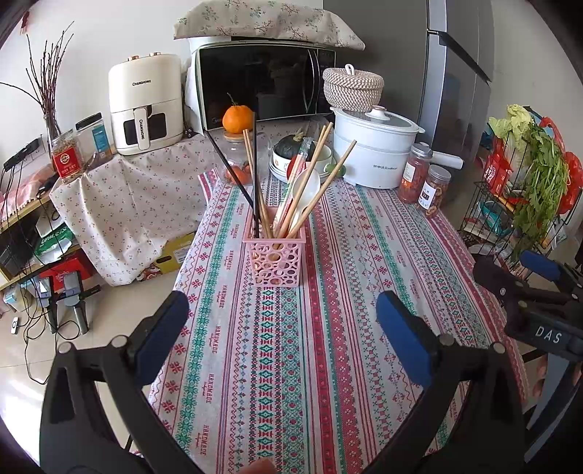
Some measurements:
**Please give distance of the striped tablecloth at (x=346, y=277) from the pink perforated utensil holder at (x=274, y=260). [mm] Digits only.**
128

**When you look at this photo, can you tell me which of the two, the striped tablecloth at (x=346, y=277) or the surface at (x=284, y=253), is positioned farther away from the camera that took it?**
striped tablecloth at (x=346, y=277)

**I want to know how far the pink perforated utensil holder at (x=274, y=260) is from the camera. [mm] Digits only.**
293

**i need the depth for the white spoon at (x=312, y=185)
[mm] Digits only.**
285

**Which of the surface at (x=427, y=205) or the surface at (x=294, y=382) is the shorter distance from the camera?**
surface at (x=294, y=382)

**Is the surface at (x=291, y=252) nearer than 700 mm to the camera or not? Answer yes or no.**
yes

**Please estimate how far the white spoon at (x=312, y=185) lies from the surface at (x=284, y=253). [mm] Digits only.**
94

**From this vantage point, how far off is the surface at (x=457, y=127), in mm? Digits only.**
622

